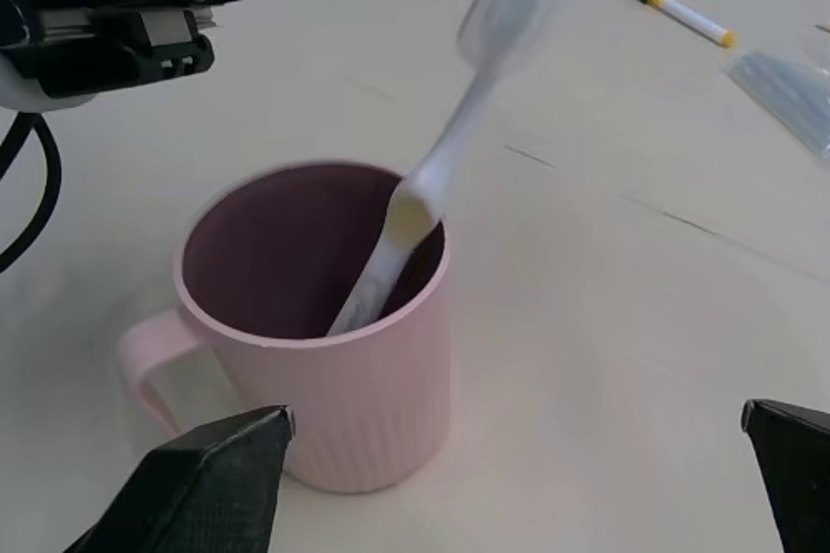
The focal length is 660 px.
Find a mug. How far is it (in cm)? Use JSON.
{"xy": [362, 411], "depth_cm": 20.2}
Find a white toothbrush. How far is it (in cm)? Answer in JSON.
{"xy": [407, 221], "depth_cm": 19.5}
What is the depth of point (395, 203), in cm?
19.4
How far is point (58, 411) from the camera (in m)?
0.274
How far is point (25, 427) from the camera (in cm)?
27.0
